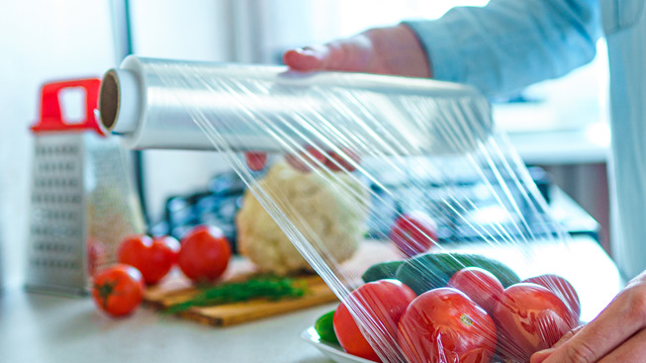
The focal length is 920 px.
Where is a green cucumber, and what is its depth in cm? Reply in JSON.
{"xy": [446, 267], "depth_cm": 66.3}
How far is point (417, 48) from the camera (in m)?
0.926
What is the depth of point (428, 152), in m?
0.791
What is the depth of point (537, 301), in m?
0.621
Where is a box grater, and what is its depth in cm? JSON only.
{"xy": [77, 196], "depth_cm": 99.4}
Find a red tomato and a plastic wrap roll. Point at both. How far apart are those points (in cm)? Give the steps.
Red tomato: pixel (446, 334), depth ≈ 60.1 cm
Plastic wrap roll: pixel (286, 109), depth ≈ 70.3 cm
Offset across the image ≈ 19.5 cm
Depth offset = 70.3 - 60.1 = 10.2 cm
Straight-line distance = √(offset across the image² + depth offset²) = √(19.5² + 10.2²) = 22.0 cm
